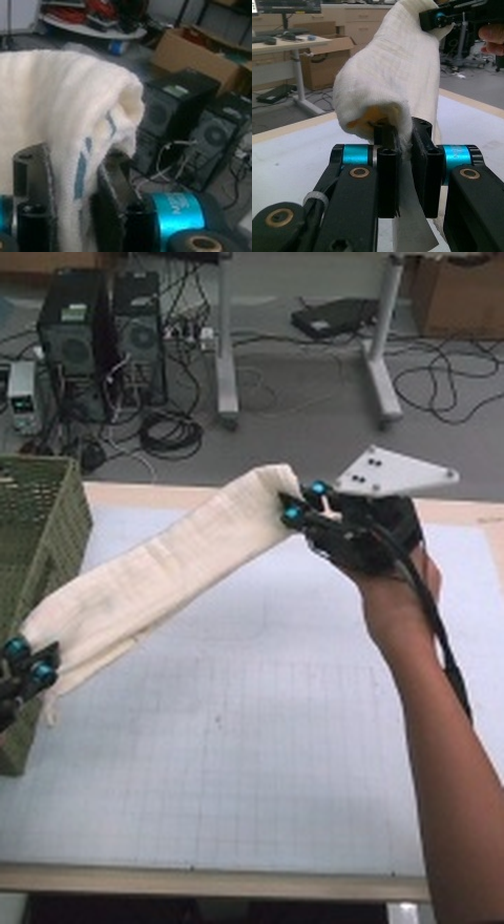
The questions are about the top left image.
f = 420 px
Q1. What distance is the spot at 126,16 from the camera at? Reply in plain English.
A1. The spot at 126,16 sits 3.156 metres from the camera.

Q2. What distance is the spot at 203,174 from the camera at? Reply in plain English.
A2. The spot at 203,174 sits 1.757 metres from the camera.

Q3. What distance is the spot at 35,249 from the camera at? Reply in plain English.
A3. The spot at 35,249 sits 0.061 metres from the camera.

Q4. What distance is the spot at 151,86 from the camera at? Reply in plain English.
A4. The spot at 151,86 sits 1.684 metres from the camera.

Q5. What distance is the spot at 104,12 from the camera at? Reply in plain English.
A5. The spot at 104,12 sits 2.931 metres from the camera.

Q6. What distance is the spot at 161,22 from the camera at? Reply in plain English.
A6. The spot at 161,22 sits 3.439 metres from the camera.

